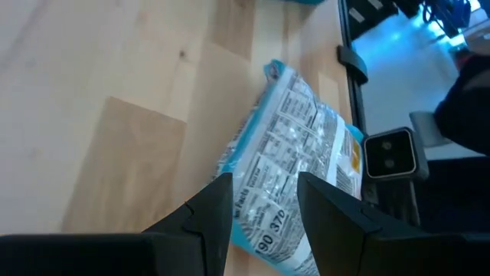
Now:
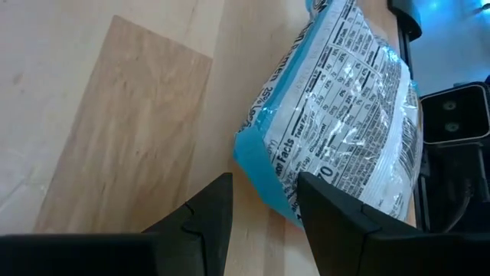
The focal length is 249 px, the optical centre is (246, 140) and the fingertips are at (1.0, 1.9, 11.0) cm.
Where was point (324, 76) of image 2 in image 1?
[273, 138]
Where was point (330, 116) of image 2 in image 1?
[281, 169]
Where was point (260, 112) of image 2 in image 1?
[224, 167]
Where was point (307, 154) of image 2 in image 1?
[266, 200]
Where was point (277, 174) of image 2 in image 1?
[236, 218]
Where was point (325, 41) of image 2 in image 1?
[274, 110]
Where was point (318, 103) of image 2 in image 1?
[270, 159]
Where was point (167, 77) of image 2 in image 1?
[149, 142]
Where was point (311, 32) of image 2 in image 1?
[265, 100]
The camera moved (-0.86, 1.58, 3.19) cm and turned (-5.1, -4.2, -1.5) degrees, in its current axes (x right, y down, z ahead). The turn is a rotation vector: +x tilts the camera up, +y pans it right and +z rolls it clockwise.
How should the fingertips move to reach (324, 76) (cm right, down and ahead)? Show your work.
In image 1: (273, 138)
Lens distortion: small
Without the rotation = (273, 138) rotated by (5.1, 4.2, 1.5) degrees = (292, 117)
Disparity in y = 117 - 76 = 41 px
Pixels from centre = 117 - 140 = -23 px
Depth = (focal length * move down - pixels from centre * move ahead) / disparity = (249 * 1.58 - (-23) * 3.19) / 41 = (393.42 - (-73.37)) / 41 = 466.79 / 41 = 11.4 cm
Right of the camera = (x - centre x) * depth / focal length = (324 - 246) * 11.4 / 249 = 3.6 cm
Down from the camera = (y - centre y) * depth / focal length = (76 - 140) * 11.4 / 249 = -2.9 cm
Offset = (right, down, depth) - fingertips = (3.6, -2.9, 11.4) - (1.0, 1.9, 11.0) = (2.6, -4.8, 0.4) cm
Between the fingers? no
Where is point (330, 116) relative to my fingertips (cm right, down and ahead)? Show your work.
In image 1: (281, 169)
Lens distortion: small
Without the rotation = (281, 169) rotated by (5.1, 4.2, 1.5) degrees = (299, 148)
Disparity in y = 148 - 116 = 32 px
Pixels from centre = 148 - 140 = 8 px
Depth = (focal length * move down - pixels from centre * move ahead) / disparity = (249 * 1.58 - 8 * 3.19) / 32 = (393.42 - 25.52) / 32 = 367.9 / 32 = 11.5 cm
Right of the camera = (x - centre x) * depth / focal length = (330 - 246) * 11.5 / 249 = 3.9 cm
Down from the camera = (y - centre y) * depth / focal length = (116 - 140) * 11.5 / 249 = -1.1 cm
Offset = (right, down, depth) - fingertips = (3.9, -1.1, 11.5) - (1.0, 1.9, 11.0) = (2.9, -3.0, 0.5) cm
Between the fingers? no
